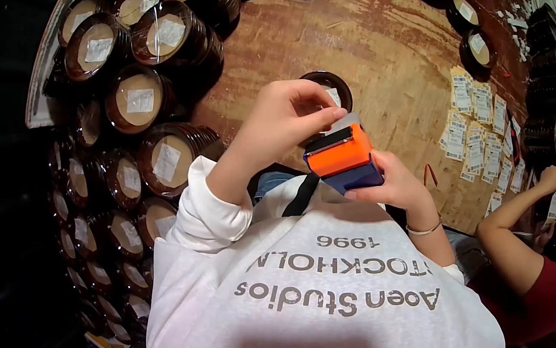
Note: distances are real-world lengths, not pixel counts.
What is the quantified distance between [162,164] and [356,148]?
1.307 feet

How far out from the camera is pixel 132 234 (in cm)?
48.5

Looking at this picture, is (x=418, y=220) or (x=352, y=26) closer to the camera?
(x=418, y=220)

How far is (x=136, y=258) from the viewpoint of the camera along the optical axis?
0.471m

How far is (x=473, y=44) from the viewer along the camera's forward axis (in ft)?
1.327

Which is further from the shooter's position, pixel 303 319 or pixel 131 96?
pixel 131 96

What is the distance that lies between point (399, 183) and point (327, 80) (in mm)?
316

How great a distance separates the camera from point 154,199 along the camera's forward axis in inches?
16.51

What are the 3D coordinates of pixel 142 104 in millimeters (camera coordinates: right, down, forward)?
(-298, -146, 402)

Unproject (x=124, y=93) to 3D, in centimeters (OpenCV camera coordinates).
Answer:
(-34.2, -17.2, 37.8)

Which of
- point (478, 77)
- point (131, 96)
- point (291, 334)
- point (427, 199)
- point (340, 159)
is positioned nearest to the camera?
point (291, 334)

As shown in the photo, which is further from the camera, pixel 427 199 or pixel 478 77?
pixel 478 77

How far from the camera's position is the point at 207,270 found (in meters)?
0.232

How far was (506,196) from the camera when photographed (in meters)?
0.502

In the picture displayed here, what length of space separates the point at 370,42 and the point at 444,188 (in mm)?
497

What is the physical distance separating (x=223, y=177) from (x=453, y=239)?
69.3 cm

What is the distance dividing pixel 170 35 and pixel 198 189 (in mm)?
363

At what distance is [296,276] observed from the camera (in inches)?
8.08

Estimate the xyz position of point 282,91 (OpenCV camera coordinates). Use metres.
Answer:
(0.003, -0.074, 0.192)

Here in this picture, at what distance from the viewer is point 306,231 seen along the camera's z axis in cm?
27.3

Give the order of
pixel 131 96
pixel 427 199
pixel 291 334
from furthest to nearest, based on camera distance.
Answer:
pixel 131 96, pixel 427 199, pixel 291 334

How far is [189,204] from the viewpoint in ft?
0.788

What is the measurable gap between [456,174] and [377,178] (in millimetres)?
525
